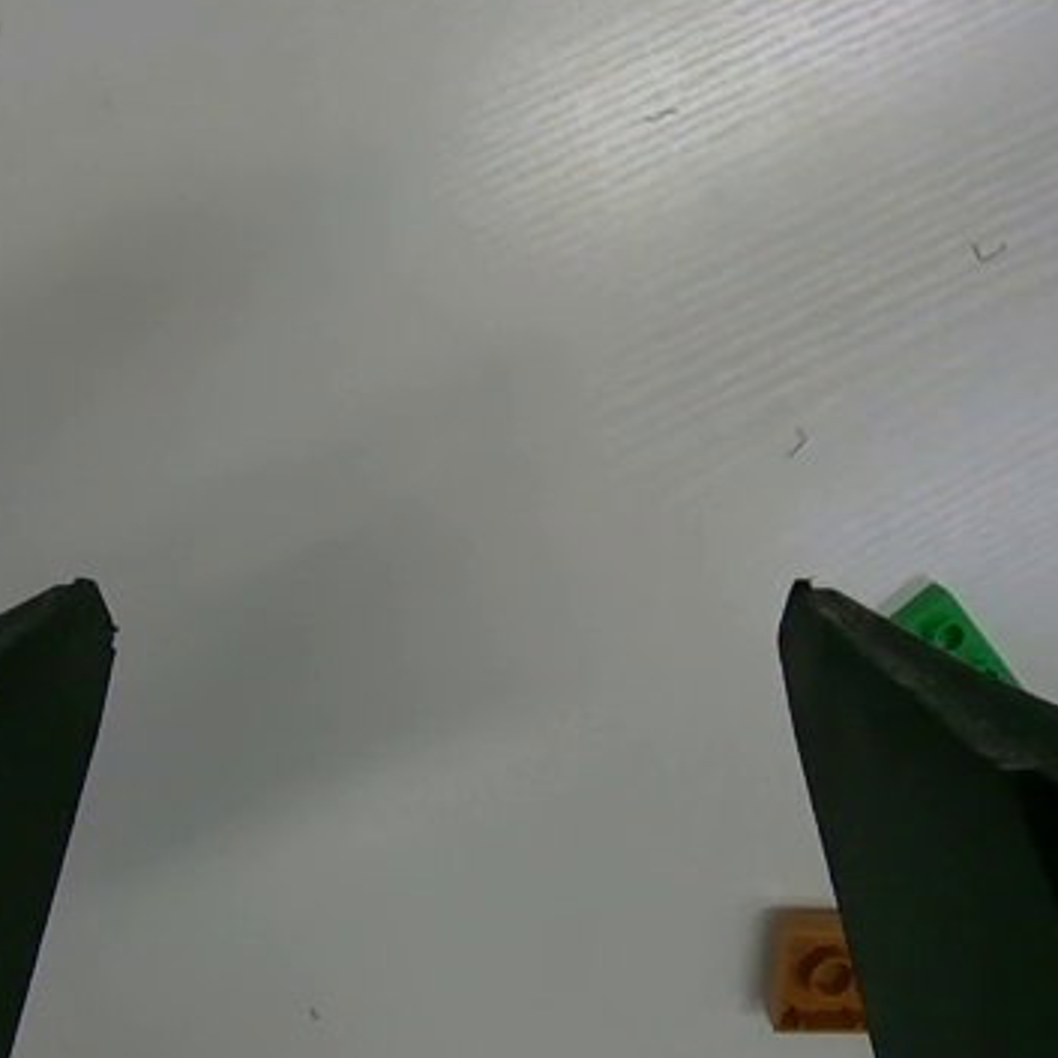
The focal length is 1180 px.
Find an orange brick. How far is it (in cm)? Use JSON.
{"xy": [813, 972], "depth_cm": 31.9}
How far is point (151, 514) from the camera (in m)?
0.29
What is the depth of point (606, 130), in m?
0.28
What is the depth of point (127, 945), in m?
0.32
